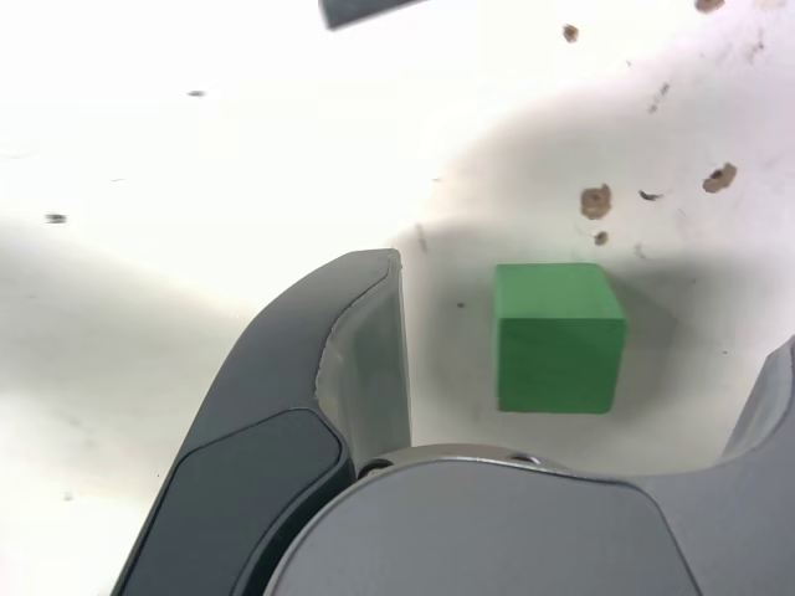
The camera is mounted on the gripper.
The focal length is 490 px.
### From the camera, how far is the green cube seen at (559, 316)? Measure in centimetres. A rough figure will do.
The depth is 15 cm.

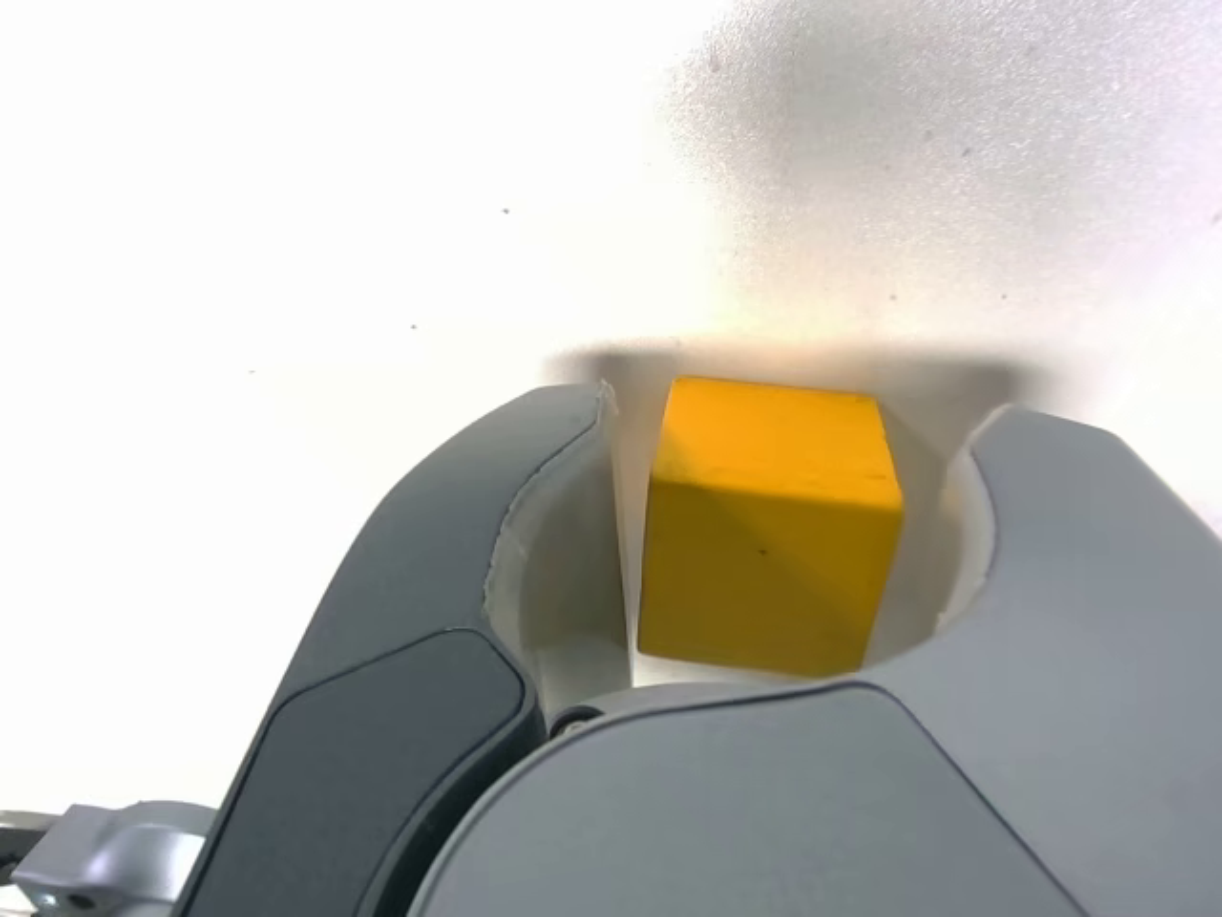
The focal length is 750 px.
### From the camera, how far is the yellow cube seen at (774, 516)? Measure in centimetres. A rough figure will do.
The depth is 12 cm.

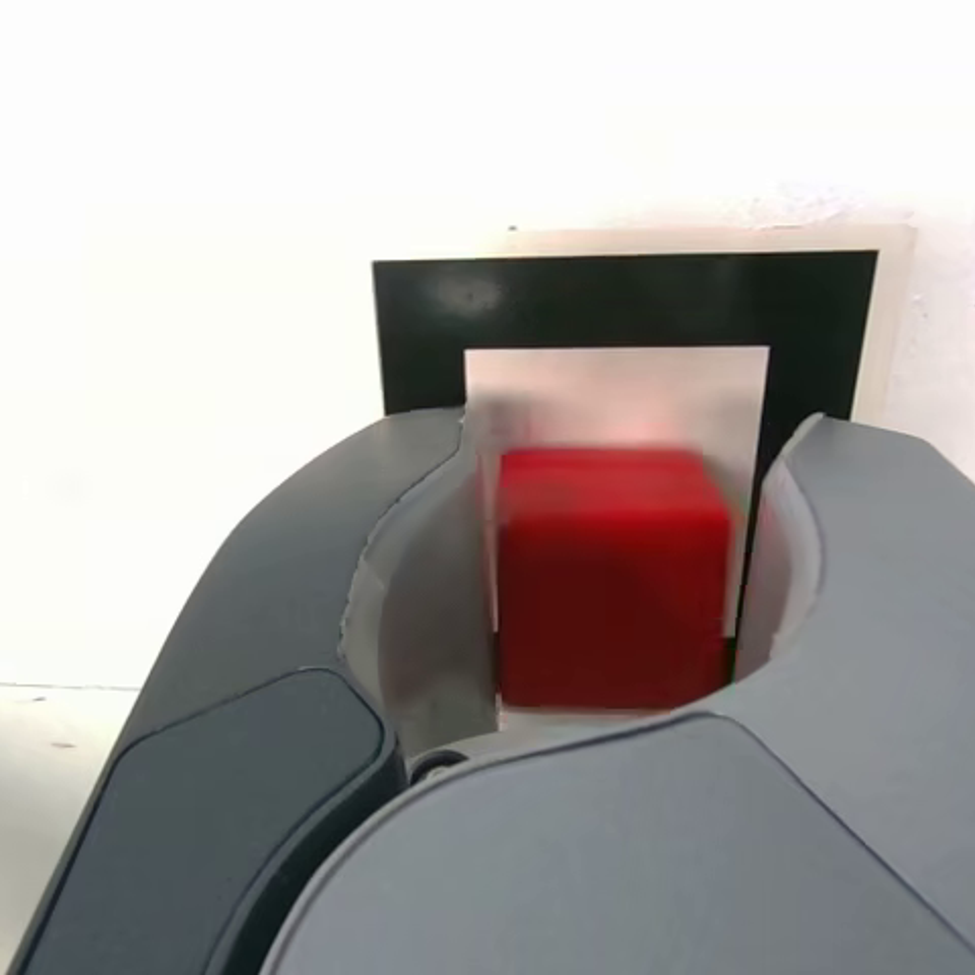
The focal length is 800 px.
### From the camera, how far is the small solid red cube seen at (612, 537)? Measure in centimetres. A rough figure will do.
The depth is 14 cm.

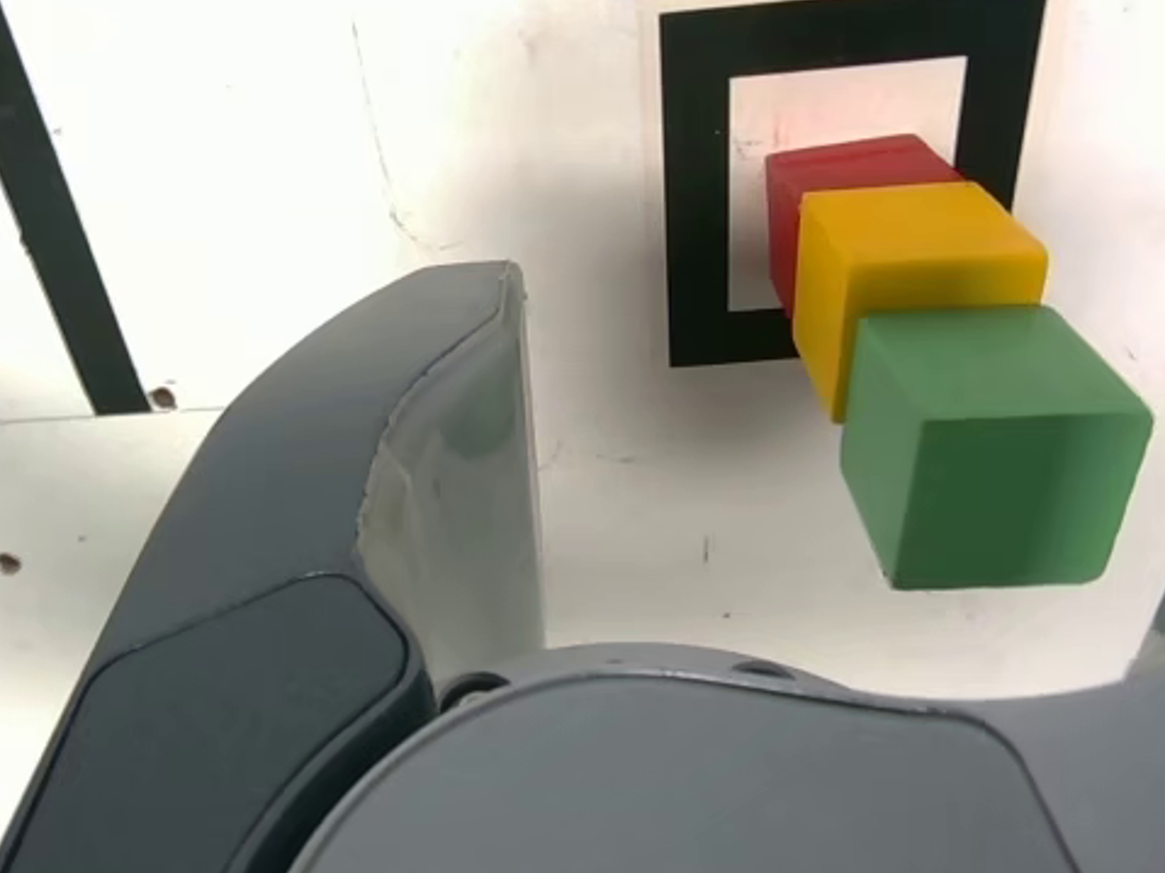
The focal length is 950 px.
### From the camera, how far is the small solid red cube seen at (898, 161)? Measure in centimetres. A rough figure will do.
The depth is 24 cm.

